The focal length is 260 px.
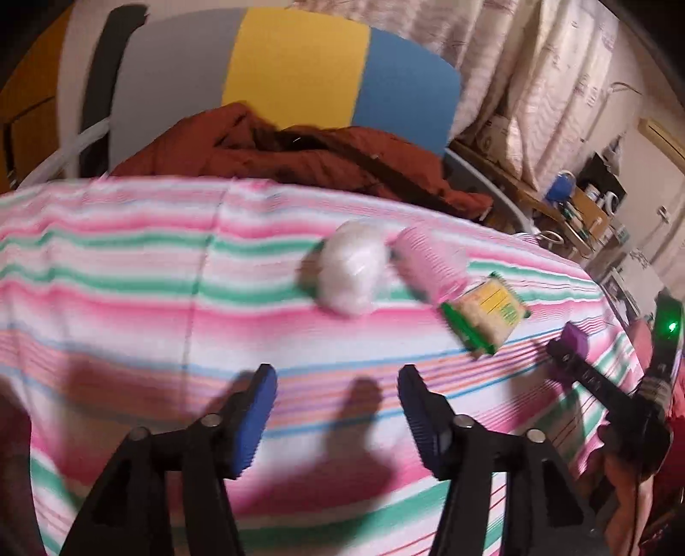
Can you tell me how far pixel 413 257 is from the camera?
0.193m

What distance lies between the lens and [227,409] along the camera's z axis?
78 mm

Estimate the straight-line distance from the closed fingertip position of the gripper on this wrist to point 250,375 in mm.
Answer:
44

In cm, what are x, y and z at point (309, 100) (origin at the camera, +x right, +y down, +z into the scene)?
(-7.7, -55.3, 58.0)

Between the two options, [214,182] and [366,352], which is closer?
[366,352]

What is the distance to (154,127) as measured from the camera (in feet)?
1.614

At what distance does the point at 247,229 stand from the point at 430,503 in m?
0.218

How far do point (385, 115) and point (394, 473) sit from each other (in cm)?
86.2

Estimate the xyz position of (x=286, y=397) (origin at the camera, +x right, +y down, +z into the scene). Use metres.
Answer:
(-0.024, 0.048, 0.120)

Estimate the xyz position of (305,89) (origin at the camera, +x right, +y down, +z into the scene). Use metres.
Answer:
(-0.085, -0.577, 0.554)

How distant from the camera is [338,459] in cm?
10.4

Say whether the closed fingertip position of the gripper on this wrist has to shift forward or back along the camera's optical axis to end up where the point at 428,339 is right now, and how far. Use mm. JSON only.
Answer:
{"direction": "forward", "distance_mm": 37}

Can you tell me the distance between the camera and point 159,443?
60 mm

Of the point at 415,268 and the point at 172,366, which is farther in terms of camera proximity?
the point at 415,268

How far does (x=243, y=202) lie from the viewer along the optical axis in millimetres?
215

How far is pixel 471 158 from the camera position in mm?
886

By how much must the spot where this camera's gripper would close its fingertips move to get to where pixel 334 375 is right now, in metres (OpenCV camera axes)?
(-0.001, 0.005, 0.002)

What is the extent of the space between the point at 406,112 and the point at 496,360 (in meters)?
0.810

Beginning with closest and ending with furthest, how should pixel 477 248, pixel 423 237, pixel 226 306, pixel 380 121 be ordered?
pixel 226 306
pixel 423 237
pixel 477 248
pixel 380 121

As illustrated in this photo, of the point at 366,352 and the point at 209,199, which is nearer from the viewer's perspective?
the point at 366,352

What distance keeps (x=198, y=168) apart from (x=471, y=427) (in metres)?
0.390

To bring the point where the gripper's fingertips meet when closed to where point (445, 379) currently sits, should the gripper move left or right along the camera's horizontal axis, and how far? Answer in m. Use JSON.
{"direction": "right", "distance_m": 0.068}

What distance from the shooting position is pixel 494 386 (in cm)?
15.6

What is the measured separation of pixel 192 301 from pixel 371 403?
114 mm

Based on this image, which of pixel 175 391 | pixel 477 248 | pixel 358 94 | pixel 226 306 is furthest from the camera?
pixel 358 94

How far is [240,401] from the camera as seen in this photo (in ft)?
0.271

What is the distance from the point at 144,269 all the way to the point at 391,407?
17.2 cm
